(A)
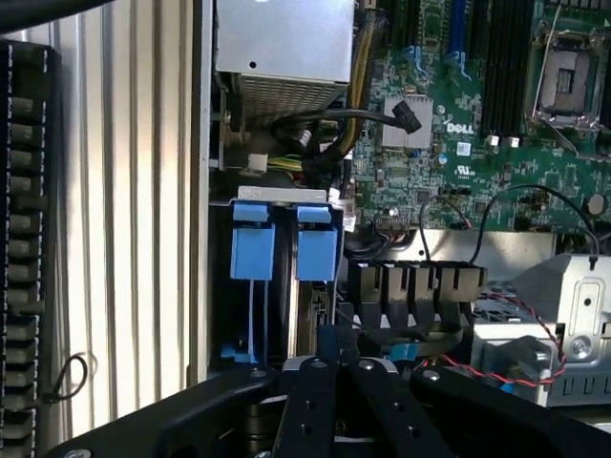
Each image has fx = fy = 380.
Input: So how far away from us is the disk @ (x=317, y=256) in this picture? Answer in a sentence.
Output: Along the camera's viewing axis, the disk @ (x=317, y=256) is 0.196 m out.
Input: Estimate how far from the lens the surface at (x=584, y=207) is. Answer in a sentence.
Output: From where the picture was taken, the surface at (x=584, y=207) is about 0.371 m away.
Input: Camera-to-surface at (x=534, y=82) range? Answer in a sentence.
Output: The camera sees the surface at (x=534, y=82) at a depth of 0.346 m.
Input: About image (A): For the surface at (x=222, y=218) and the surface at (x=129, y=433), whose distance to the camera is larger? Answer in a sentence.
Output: When the surface at (x=222, y=218) and the surface at (x=129, y=433) are compared by camera distance, the farther is the surface at (x=222, y=218).
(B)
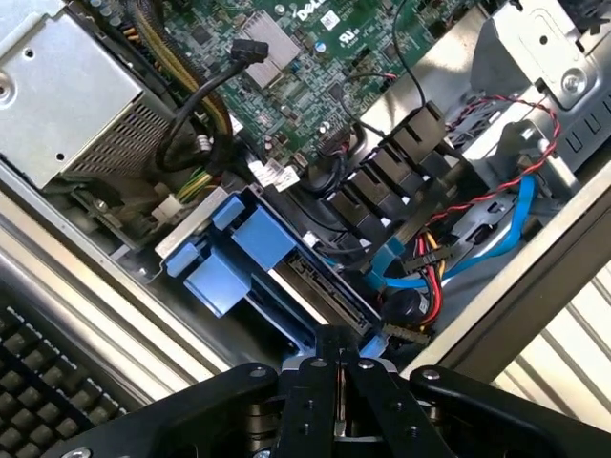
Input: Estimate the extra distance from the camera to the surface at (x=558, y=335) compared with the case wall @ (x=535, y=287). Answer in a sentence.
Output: In this image, the surface at (x=558, y=335) is behind the case wall @ (x=535, y=287) by roughly 0.190 m.
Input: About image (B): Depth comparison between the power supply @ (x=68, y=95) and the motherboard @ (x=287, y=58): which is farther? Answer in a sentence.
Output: Comparing the motherboard @ (x=287, y=58) and the power supply @ (x=68, y=95), the more distant object is the motherboard.
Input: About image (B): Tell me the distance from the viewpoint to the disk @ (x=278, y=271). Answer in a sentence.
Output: The range from the camera to the disk @ (x=278, y=271) is 0.196 m.
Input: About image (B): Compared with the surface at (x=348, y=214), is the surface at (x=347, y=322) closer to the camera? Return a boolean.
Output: true
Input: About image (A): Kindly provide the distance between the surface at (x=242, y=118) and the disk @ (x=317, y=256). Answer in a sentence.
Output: The real-world distance between the surface at (x=242, y=118) and the disk @ (x=317, y=256) is approximately 0.089 m.
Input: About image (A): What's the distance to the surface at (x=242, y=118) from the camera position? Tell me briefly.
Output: The surface at (x=242, y=118) is at a depth of 0.213 m.
